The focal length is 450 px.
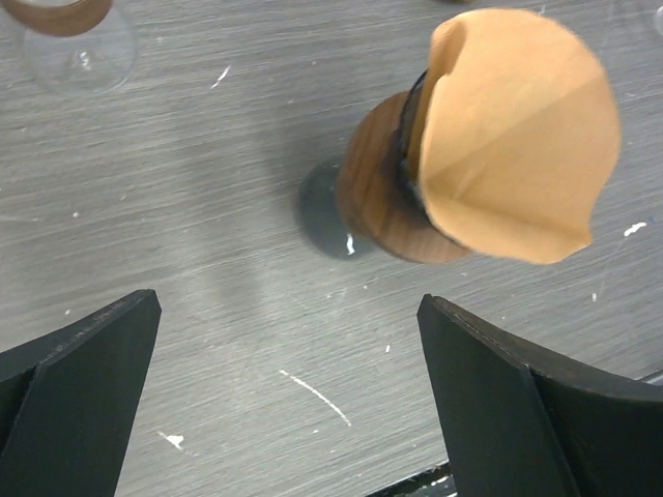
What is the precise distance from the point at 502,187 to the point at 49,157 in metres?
0.312

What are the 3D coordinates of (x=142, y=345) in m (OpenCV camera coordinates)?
(-0.057, 0.029, 0.130)

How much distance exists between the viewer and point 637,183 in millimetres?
506

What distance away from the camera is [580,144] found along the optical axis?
200 millimetres

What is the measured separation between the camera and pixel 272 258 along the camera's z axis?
1.211 feet

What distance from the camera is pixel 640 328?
0.495m

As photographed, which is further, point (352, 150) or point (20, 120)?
point (20, 120)

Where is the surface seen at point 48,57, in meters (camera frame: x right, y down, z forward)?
(-0.215, -0.145, 0.321)

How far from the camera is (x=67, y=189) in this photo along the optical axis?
320 millimetres

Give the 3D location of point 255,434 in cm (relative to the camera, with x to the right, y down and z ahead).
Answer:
(-6.2, 15.0, 35.5)

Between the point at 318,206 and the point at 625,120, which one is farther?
the point at 625,120

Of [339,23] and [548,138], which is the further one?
[339,23]

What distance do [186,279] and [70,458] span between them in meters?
0.265

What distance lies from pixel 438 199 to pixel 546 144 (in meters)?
0.058

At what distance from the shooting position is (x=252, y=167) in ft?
1.207

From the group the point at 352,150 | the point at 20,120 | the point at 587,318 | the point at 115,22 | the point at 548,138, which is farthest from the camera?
the point at 587,318

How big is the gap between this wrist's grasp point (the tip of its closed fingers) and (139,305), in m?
0.046

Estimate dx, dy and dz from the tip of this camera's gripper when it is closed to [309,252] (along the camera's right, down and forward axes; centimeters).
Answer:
(-0.4, -1.6, 23.1)

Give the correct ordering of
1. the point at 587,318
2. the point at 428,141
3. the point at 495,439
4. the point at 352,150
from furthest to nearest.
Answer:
the point at 587,318
the point at 352,150
the point at 428,141
the point at 495,439

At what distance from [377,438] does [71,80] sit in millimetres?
383

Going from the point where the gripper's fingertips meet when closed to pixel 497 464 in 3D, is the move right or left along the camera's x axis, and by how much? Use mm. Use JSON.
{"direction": "right", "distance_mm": 50}

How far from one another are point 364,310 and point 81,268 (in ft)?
0.756

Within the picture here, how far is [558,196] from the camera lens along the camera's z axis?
19.6 cm

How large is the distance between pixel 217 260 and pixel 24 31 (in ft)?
0.739

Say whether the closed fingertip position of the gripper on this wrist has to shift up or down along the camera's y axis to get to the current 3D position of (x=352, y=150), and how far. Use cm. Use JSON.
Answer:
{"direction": "up", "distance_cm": 7.2}

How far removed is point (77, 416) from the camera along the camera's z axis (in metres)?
0.090

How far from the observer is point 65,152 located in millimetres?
321
